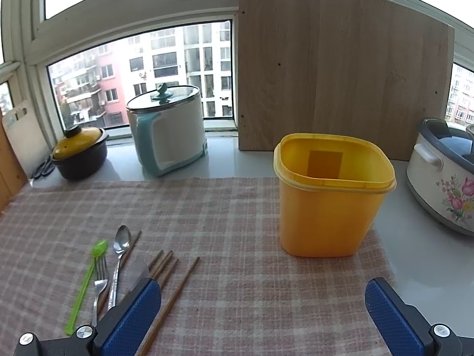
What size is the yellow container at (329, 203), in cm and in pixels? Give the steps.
Physical span ~ 17.2 cm
Edges: (334, 134), (334, 257)
Apparent span = 257 - 134 = 123 px
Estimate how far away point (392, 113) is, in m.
0.50
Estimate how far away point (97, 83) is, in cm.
54.1
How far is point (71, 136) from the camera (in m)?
0.44
